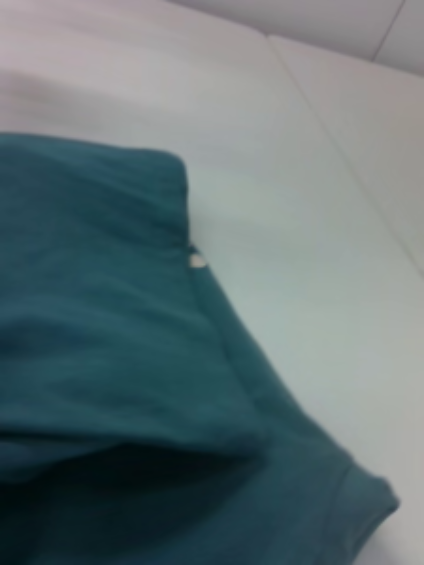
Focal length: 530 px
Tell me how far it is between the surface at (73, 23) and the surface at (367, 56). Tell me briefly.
Around 568 millimeters, point to point.
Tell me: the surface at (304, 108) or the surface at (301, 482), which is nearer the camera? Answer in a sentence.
The closer one is the surface at (301, 482).
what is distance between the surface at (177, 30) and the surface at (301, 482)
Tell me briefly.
Straight line: 675 millimeters.
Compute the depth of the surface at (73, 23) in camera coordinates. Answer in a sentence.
That's 648 millimeters.
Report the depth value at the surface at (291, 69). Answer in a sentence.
It's about 787 millimeters away.
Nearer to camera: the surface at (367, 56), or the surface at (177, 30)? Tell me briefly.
Going with the surface at (177, 30).
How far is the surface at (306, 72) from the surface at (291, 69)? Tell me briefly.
26 millimeters or so.
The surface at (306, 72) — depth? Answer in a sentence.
The surface at (306, 72) sits about 795 millimeters away.
